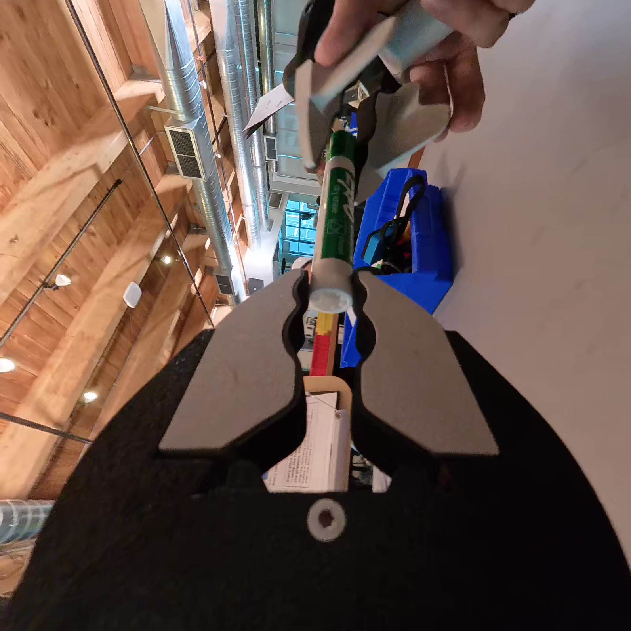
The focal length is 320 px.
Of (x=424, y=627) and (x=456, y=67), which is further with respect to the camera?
(x=456, y=67)

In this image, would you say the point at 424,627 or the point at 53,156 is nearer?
the point at 424,627

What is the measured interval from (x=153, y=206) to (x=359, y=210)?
4.361 m

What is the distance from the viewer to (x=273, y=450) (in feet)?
0.236

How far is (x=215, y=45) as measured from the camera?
15.510ft

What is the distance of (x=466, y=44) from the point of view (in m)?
0.175

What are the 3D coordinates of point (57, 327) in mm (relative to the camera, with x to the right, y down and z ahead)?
(-2574, 104, 3339)

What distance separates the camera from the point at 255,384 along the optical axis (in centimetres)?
7.8

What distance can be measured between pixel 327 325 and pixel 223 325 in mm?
2036

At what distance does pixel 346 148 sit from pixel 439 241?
26.7 cm

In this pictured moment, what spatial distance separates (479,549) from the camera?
0.152 feet

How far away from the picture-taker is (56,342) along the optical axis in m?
3.338

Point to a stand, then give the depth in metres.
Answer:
[319, 443], 0.507 metres

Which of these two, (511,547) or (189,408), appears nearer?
(511,547)

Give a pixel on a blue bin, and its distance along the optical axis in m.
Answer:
[401,250], 0.460 m

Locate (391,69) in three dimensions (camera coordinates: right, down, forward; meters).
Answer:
(0.048, -0.154, 0.189)

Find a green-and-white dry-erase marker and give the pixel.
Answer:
(336,217)

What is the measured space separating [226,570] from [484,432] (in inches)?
2.05

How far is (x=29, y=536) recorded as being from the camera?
2438mm

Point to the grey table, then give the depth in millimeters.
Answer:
[566,291], 193 millimeters

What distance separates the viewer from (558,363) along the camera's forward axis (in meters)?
0.193
